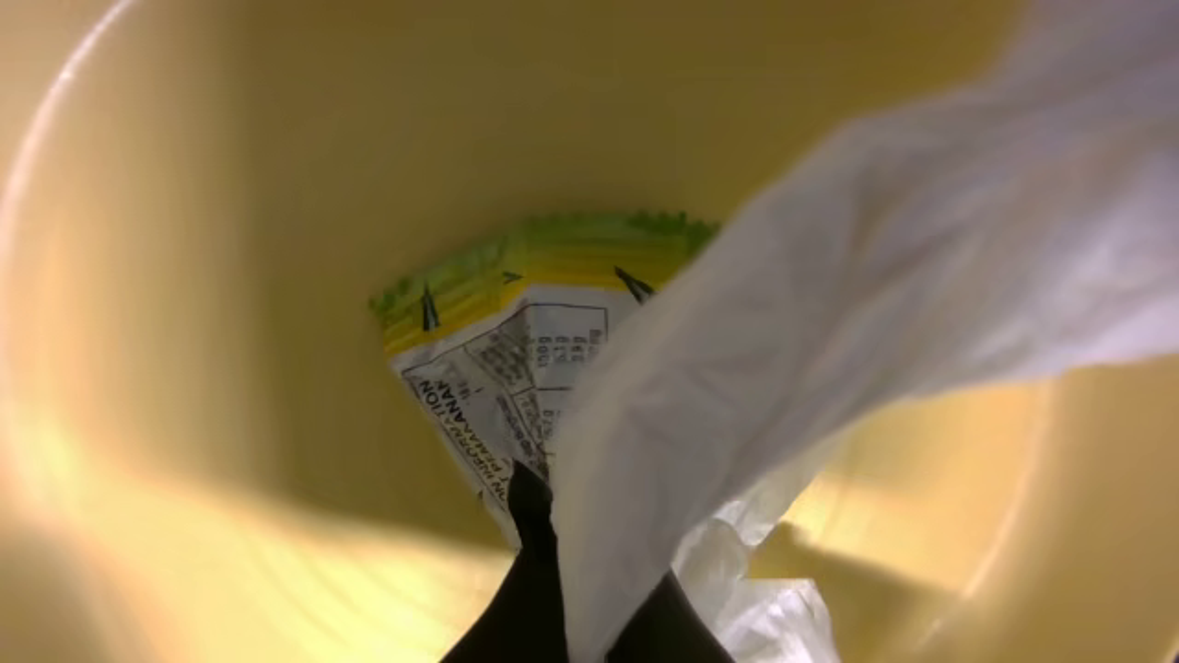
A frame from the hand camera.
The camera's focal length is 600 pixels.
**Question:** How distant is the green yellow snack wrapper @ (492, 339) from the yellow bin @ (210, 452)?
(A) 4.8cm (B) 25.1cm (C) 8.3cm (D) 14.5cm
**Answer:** A

